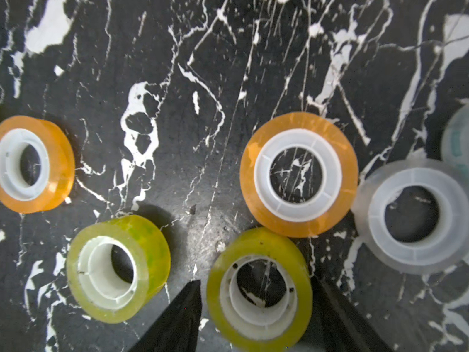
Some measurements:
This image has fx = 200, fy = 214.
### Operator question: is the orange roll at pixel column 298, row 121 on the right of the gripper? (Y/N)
Y

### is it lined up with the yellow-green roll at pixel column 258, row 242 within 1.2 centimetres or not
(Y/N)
N

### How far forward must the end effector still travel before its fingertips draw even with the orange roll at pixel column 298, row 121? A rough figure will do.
Something like 1 inch.

